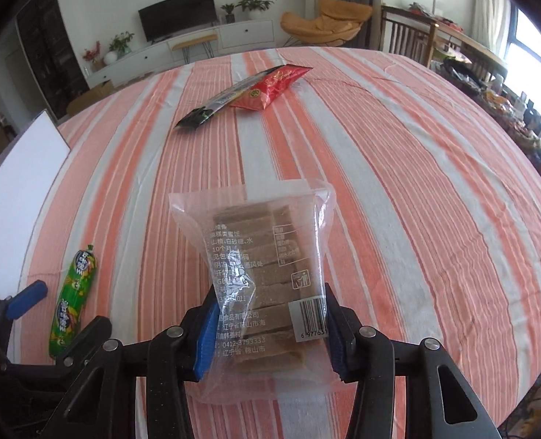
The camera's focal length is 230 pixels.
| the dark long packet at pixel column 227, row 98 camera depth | 233 millimetres |
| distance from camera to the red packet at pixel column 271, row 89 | 234 millimetres |
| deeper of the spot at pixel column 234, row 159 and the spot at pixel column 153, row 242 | The spot at pixel column 234, row 159 |
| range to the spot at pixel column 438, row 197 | 156 millimetres |
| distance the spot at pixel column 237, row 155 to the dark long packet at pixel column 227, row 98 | 93 millimetres |
